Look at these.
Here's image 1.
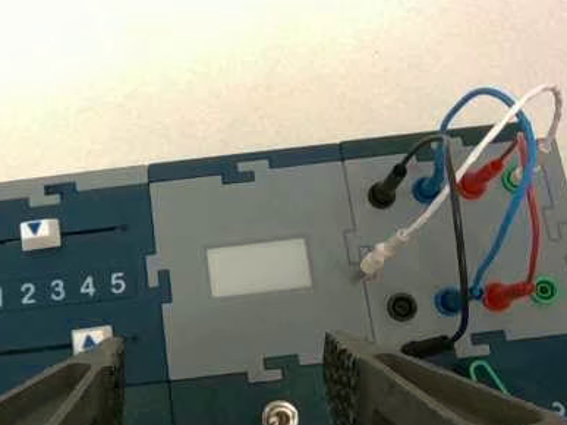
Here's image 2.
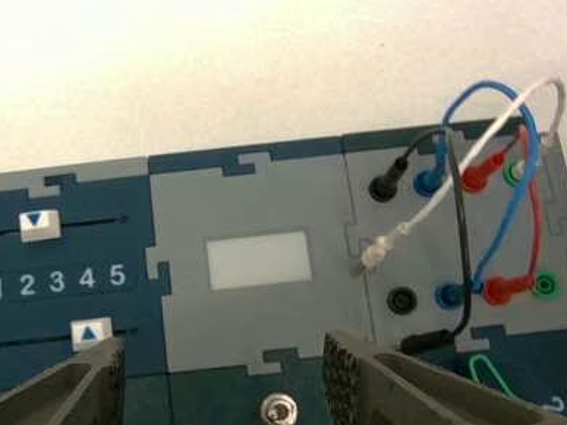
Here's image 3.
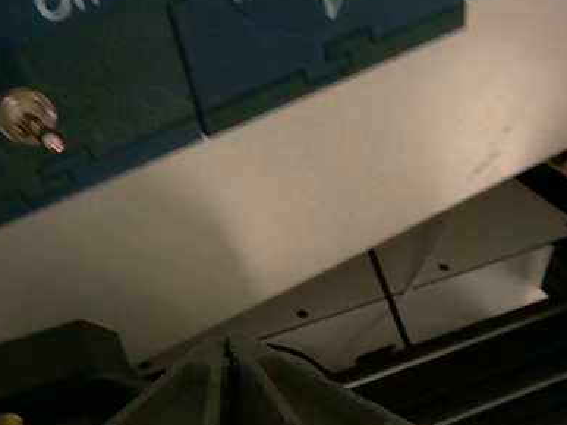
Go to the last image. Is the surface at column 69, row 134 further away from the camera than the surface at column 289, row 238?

no

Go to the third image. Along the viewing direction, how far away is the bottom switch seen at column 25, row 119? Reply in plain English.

Close to 17.8 centimetres.

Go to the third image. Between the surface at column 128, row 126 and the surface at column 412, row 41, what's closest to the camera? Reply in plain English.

The surface at column 128, row 126 is nearer.

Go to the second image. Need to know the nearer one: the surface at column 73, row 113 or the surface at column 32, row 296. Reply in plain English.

Looks like the surface at column 32, row 296.

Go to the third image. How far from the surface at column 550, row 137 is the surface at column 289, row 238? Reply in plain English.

The distance is about 17.8 centimetres.

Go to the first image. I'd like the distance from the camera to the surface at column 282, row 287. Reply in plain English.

31.5 centimetres from the camera.

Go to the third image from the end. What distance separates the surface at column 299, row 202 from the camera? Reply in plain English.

Roughly 33.0 centimetres.

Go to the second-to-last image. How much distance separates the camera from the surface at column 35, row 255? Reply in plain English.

It's roughly 30.2 centimetres from the lens.

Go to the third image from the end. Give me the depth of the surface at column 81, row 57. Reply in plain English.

43.8 centimetres or so.

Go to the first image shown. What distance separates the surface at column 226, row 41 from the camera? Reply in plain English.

45.3 centimetres, roughly.

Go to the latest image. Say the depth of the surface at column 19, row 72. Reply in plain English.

Looks like 17.2 centimetres.

